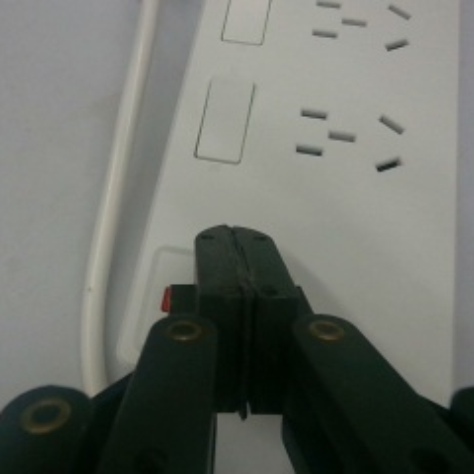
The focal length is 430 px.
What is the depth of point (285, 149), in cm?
12.8
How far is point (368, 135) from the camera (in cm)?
12.8
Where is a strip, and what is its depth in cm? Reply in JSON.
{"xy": [328, 149], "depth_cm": 12.7}
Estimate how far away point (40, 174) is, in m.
0.156
